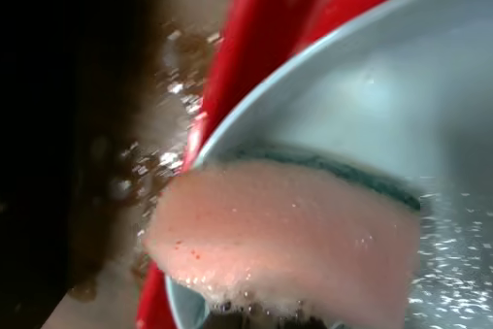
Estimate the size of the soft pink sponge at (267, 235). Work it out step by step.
Physical size ≈ 6.5 cm
Opposite edges: (154, 217), (415, 260)
Size in the image = √((415 - 154)² + (260 - 217)²) = 265 px
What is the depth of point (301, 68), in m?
0.07
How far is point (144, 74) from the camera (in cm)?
9.3
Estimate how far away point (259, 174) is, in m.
0.08
